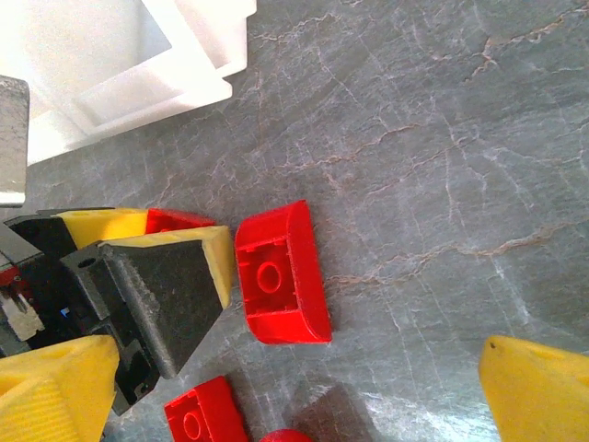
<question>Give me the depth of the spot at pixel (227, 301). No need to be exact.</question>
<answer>The spot at pixel (227, 301) sits about 16 cm away.</answer>
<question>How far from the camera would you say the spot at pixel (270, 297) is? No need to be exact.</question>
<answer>Its depth is about 16 cm.</answer>
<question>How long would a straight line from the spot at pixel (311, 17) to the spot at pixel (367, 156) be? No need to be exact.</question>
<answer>approx 8 cm</answer>
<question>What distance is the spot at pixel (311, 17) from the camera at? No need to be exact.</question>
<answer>17 cm or so.</answer>
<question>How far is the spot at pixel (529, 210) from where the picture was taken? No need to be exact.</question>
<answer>Roughly 12 cm from the viewpoint.</answer>
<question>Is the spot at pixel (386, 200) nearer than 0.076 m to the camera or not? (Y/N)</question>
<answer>N</answer>
